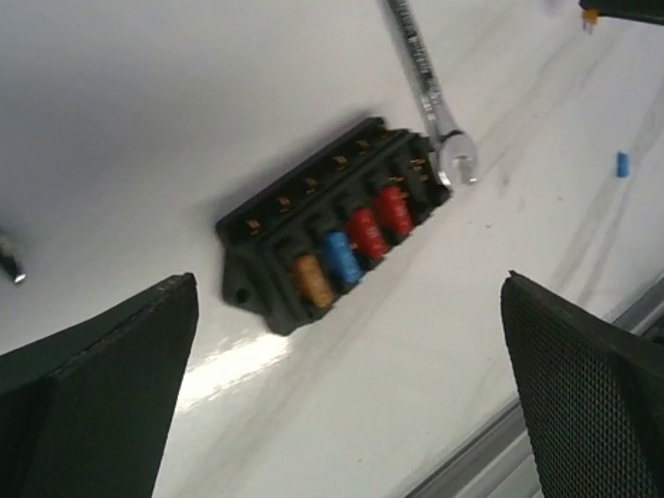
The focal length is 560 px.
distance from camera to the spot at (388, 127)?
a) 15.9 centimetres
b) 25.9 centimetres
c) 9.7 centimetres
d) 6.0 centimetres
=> b
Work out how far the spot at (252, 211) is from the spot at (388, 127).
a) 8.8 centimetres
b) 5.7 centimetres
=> a
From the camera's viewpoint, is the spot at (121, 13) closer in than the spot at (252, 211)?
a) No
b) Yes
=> b
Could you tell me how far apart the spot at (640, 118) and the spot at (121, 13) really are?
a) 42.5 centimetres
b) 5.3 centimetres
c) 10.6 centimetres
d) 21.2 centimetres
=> a
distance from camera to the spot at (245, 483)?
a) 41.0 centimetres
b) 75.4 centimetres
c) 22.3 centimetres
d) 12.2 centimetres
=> c
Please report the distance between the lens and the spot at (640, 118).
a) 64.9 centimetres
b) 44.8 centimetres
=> b
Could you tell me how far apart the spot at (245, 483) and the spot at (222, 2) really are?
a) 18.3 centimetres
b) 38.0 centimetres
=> a
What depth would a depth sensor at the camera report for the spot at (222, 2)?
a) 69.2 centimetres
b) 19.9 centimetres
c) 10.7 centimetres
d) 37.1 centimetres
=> b
